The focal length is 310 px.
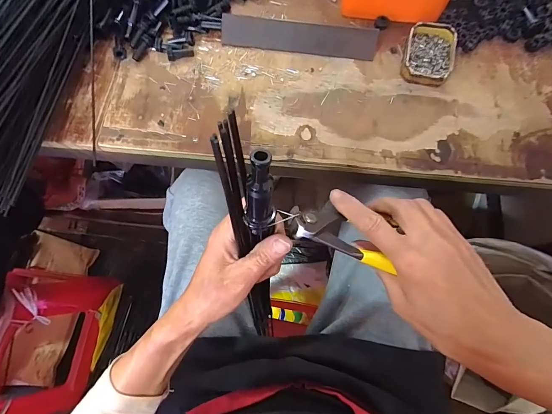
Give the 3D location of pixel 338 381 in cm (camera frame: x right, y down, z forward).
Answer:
(8.0, 22.7, 40.7)

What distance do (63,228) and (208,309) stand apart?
1105mm

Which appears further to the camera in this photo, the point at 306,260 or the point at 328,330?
the point at 306,260

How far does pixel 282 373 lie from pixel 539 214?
2.455 ft

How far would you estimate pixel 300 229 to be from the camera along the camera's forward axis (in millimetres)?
232

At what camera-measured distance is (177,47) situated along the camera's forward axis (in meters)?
0.44

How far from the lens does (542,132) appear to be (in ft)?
1.29

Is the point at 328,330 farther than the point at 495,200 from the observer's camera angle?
No

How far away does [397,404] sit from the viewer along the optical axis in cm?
38.1

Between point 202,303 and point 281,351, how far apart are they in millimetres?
212

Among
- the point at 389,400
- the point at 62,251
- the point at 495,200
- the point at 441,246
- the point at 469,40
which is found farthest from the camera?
the point at 62,251

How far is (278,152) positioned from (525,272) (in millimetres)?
655

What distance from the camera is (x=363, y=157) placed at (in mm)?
396

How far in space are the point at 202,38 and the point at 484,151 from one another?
413 millimetres

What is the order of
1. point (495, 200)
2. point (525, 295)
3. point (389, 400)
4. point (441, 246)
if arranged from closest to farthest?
point (441, 246), point (389, 400), point (525, 295), point (495, 200)

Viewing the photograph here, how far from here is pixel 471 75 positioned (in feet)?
1.39

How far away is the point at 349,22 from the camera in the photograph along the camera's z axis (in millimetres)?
461

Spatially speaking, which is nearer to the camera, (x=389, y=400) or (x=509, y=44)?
(x=389, y=400)

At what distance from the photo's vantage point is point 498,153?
1.278 feet

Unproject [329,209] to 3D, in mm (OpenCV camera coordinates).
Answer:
(45, 2, 269)

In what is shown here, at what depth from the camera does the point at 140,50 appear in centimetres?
44.4

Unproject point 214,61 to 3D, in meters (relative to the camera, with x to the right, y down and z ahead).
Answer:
(-0.089, -0.211, 0.445)

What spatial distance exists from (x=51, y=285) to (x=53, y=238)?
7.07 inches
